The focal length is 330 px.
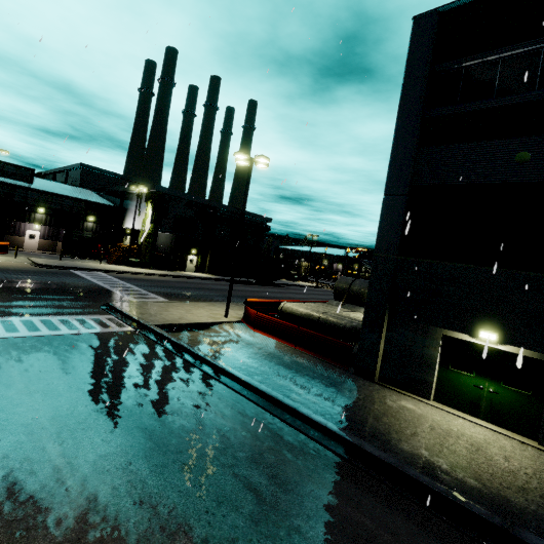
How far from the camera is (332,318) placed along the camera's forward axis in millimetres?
16674

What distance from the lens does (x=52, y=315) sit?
1531 centimetres

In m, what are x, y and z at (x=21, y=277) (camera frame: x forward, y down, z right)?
(23.13, 0.38, -18.01)

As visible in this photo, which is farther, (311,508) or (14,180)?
(14,180)

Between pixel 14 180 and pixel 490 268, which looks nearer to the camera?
pixel 490 268

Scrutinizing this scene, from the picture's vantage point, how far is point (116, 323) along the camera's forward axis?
622 inches

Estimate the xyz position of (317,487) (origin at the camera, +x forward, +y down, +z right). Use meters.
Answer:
(6.85, 4.32, 0.91)

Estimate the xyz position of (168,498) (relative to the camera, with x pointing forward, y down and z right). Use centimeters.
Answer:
(584, 391, -180)

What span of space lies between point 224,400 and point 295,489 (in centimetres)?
372

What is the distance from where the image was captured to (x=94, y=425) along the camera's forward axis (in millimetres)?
7504

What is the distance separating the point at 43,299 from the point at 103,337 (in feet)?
24.4

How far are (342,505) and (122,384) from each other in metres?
6.68

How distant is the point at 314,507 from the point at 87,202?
47626 mm

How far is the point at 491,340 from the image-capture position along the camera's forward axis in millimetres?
11164

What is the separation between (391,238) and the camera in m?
13.4

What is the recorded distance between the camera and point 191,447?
24.2ft

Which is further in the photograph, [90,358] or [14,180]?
[14,180]

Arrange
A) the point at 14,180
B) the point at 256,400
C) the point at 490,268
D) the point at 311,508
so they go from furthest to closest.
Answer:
the point at 14,180 → the point at 490,268 → the point at 256,400 → the point at 311,508

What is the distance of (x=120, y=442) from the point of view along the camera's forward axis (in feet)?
23.2

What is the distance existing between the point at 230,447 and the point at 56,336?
9.13m

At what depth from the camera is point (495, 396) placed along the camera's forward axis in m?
11.2

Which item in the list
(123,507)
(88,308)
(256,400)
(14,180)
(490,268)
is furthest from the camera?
(14,180)

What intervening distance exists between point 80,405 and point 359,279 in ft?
62.0
